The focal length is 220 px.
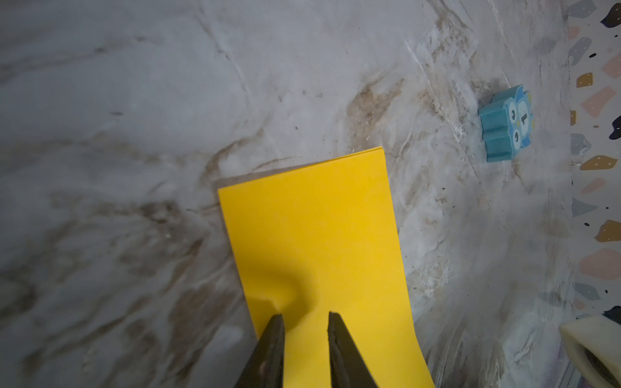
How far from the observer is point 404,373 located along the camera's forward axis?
5.61 inches

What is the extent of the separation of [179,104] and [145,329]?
73 millimetres

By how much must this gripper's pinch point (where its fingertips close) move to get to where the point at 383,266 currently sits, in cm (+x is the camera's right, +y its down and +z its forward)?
(4.7, -1.6, 3.6)

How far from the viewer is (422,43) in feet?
0.499

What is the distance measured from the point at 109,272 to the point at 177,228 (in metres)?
0.022

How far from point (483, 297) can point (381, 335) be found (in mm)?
144

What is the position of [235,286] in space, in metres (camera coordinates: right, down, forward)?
(-0.028, 0.031, 0.088)

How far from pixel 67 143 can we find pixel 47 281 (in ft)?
0.122

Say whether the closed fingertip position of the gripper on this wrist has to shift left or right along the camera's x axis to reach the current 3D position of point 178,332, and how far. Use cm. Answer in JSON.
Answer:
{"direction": "left", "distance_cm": 4.5}

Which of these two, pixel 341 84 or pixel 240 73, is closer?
pixel 240 73

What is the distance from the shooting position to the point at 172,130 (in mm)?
77

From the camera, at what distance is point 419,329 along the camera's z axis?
153 millimetres

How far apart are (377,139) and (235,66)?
8.4 centimetres

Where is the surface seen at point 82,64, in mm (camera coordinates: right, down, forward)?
(-66, -39, 65)

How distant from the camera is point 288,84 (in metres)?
0.100

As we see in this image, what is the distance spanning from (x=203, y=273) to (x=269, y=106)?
0.069 meters

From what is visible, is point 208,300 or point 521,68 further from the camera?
point 521,68

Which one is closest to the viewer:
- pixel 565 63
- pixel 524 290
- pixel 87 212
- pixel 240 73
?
pixel 87 212

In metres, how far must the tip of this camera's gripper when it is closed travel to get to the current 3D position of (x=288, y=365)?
0.019

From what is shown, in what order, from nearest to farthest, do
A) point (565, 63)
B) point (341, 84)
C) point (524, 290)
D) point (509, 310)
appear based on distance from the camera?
point (341, 84) < point (509, 310) < point (524, 290) < point (565, 63)

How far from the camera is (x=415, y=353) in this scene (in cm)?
15.0

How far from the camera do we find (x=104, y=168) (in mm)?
67

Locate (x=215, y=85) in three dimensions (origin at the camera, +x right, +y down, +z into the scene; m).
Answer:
(-0.035, -0.043, 0.084)

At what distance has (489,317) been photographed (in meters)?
0.213

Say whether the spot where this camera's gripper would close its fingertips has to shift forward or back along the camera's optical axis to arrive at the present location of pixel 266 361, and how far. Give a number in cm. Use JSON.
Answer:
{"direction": "back", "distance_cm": 2.6}

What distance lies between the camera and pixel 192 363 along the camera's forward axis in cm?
8.0

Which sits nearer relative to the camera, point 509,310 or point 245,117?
point 245,117
